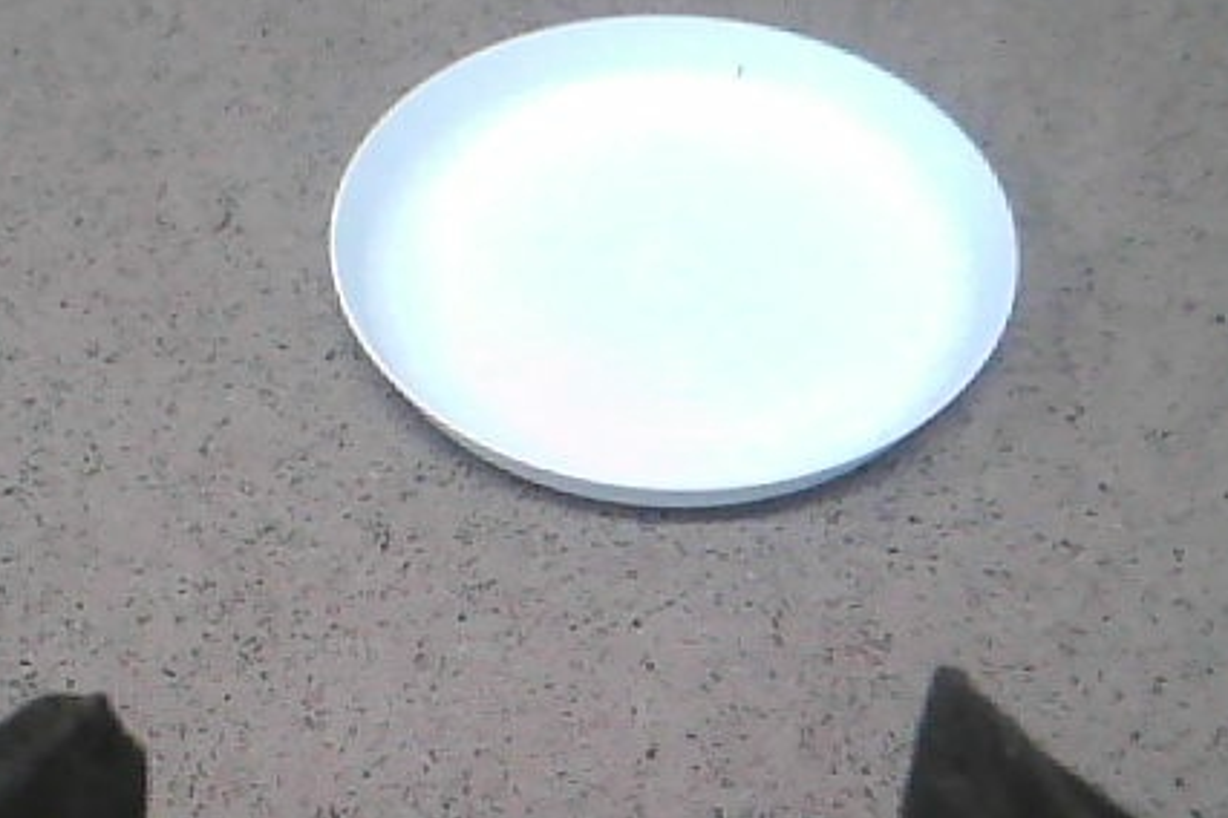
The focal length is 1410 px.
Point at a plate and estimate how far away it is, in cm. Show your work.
Position in the image: (667, 257)
Endpoints: (332, 262), (1016, 262)
Size in the image = 1016 - 332 = 684 px
Real size ~ 18.0 cm
Depth = focal length * real size / size in the image = 1410 * 18.0 / 684 = 37.1 cm
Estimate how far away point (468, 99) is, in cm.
42.4
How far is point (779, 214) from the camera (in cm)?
41.2
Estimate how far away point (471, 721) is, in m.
0.31
